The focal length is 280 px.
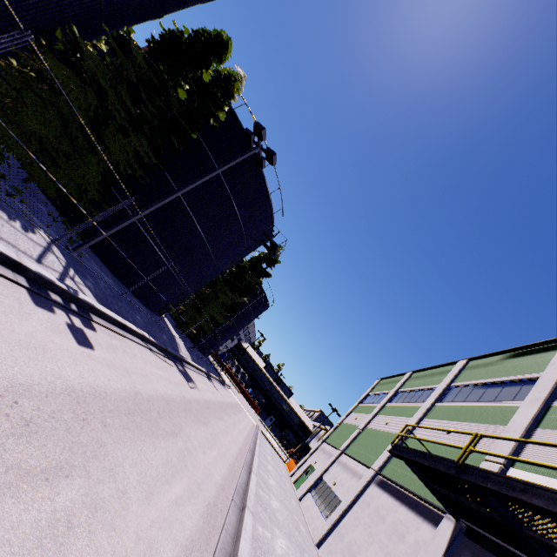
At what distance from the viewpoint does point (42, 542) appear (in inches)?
108

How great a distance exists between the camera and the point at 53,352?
5.27 meters

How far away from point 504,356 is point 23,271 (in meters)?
22.2

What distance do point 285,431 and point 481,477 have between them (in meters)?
72.3

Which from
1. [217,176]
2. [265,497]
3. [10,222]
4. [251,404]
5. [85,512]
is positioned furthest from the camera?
[251,404]

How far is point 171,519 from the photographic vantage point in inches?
196

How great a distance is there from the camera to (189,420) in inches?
410

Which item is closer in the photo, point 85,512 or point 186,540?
point 85,512

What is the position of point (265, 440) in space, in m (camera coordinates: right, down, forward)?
(-1.84, 22.17, 38.03)

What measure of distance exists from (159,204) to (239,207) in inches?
340

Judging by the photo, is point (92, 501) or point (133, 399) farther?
point (133, 399)

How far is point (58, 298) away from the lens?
710 centimetres

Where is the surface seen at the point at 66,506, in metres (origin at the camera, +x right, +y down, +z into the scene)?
(-2.48, 2.66, 3.26)

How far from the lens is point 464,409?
15188 millimetres

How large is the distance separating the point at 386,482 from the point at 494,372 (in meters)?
8.70

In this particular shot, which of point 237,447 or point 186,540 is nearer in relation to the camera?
point 186,540

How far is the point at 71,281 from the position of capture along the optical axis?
9.66m

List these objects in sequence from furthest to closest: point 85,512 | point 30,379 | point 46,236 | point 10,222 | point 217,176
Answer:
point 217,176, point 46,236, point 10,222, point 30,379, point 85,512

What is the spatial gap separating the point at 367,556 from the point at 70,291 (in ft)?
50.1

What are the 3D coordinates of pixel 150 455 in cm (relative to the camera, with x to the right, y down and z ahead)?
(-271, 374, 589)

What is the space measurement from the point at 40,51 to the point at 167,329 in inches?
707

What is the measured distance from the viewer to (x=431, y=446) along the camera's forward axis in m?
14.7

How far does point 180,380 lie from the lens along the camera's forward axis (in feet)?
46.0
